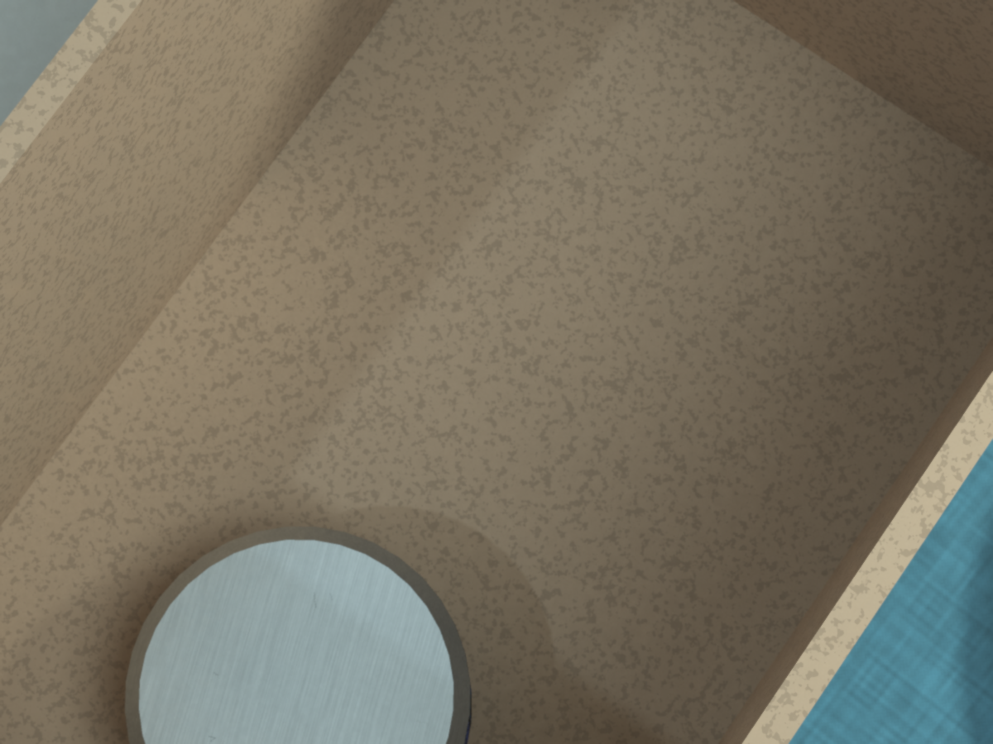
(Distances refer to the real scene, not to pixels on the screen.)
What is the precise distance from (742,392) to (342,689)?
136mm

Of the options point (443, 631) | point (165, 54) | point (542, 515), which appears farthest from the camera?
point (542, 515)

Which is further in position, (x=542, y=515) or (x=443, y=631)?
(x=542, y=515)

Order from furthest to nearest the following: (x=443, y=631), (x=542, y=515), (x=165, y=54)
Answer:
(x=542, y=515)
(x=443, y=631)
(x=165, y=54)

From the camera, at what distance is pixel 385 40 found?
0.704 meters

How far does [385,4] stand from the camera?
0.701m

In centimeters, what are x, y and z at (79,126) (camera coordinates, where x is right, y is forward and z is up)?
(-8.8, 54.2, 5.2)

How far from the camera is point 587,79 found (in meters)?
0.701

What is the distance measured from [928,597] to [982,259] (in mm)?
92

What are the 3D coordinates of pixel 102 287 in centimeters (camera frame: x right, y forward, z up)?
(-9.6, 62.7, 2.1)

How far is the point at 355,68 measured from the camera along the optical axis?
70.2 centimetres

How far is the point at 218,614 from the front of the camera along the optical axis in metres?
0.634

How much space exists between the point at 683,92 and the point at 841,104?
0.043m

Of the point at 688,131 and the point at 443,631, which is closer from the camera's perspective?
the point at 443,631

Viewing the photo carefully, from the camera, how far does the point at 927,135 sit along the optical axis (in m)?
0.698

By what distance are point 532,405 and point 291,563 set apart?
0.276 feet

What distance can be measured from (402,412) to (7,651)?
120 millimetres

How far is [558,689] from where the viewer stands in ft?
2.182

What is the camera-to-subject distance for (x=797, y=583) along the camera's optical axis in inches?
26.42

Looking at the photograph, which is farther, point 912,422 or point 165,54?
point 912,422

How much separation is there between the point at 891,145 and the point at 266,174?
0.169 m

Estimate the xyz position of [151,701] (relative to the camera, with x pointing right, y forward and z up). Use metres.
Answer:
(-0.084, 0.630, -0.081)

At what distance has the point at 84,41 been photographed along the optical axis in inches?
20.78
